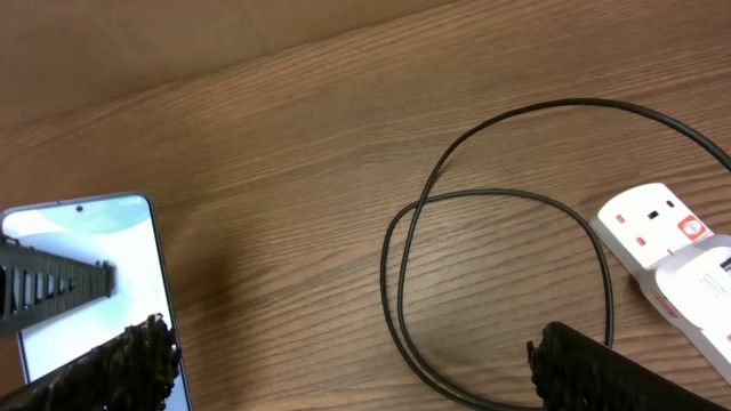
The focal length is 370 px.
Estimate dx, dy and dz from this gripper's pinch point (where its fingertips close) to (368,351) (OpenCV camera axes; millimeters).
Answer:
(6, 94, 231)

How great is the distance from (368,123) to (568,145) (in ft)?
0.647

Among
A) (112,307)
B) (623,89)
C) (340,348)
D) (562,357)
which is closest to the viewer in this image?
(562,357)

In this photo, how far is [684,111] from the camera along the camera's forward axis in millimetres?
345

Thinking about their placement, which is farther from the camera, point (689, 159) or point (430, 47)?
point (430, 47)

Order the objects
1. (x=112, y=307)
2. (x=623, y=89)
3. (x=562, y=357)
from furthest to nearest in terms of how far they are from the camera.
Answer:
(x=623, y=89) > (x=112, y=307) > (x=562, y=357)

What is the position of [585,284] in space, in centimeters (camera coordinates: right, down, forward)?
(19.0, 6.9, 31.4)

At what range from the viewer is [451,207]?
13.88 inches

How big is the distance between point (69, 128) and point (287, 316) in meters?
0.379

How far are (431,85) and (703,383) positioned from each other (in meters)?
0.343

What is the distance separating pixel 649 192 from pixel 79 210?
41.4 centimetres

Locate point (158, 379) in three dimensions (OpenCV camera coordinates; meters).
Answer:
(-0.047, 0.041, 0.085)

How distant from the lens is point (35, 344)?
21.2 cm

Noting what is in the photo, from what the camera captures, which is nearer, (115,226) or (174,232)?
(115,226)

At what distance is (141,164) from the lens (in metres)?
0.427

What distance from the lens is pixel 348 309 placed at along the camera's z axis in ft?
1.113

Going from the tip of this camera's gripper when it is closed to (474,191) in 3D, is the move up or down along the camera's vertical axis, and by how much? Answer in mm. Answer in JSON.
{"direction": "up", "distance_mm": 47}

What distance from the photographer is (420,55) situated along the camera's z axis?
410 millimetres

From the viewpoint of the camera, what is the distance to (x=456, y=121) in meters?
0.379

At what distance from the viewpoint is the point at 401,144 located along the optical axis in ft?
1.249

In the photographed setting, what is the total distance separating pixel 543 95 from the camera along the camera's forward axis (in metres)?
0.372

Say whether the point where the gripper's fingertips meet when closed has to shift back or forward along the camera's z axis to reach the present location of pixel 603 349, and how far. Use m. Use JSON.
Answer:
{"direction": "back", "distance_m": 0.019}

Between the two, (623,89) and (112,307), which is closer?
(112,307)

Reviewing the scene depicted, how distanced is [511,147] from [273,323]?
0.283 m

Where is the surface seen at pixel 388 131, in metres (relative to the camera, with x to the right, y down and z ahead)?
(0.028, -0.075, 0.388)

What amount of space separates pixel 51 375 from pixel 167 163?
403mm

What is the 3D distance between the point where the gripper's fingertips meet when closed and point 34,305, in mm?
203
